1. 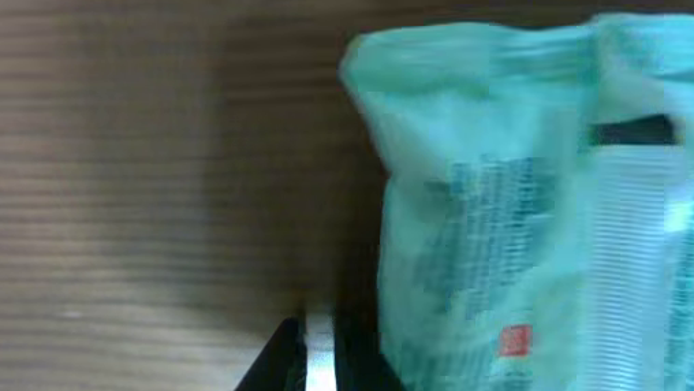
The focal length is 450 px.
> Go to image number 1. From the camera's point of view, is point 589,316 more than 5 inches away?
No.
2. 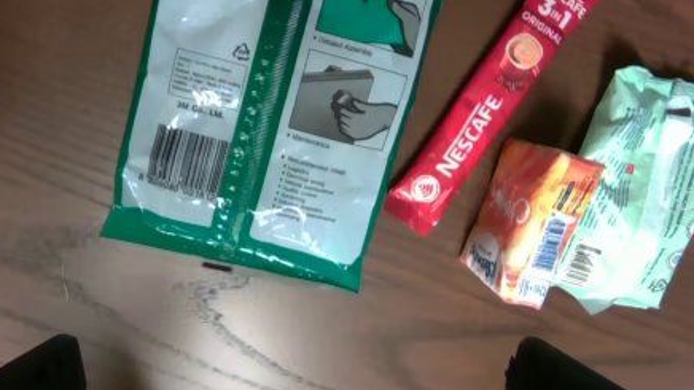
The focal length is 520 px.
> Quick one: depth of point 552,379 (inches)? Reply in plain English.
I'd say 3.4 inches.
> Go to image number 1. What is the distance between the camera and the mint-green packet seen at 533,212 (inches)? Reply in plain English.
The depth is 2.9 inches.
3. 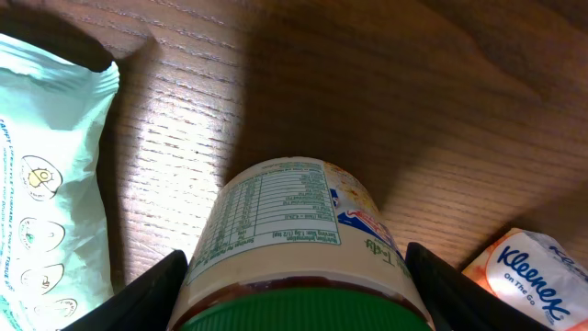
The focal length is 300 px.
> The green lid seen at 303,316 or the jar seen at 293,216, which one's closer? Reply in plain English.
Closer: the green lid
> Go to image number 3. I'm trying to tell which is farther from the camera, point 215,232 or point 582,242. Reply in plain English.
Point 582,242 lies farther out.
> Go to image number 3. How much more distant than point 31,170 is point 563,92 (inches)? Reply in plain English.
Just about 0.9 inches.
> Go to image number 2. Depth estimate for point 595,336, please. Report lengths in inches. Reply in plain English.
Somewhere near 13.0 inches.
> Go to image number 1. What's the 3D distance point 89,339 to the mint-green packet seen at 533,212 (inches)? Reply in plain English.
Close to 3.9 inches.
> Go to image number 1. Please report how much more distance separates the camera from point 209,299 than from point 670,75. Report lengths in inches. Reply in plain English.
Around 1.0 inches, I think.
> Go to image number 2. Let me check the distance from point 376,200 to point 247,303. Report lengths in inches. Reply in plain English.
Looks like 3.7 inches.
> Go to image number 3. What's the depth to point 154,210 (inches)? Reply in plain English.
Maybe 4.8 inches.
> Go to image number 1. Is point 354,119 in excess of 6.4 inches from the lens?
No.
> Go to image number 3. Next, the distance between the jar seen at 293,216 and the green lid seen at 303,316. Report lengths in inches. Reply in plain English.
Just about 1.1 inches.
